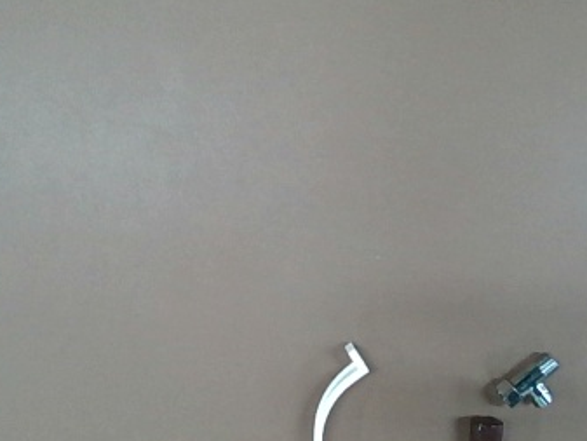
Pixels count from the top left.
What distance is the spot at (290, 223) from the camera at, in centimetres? 62.0 centimetres
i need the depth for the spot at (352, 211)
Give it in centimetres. 61.9 centimetres
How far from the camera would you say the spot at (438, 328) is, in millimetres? 618 millimetres
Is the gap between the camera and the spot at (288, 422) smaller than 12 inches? no
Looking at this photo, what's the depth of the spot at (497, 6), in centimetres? 61.2 centimetres
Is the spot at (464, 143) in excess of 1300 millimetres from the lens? no
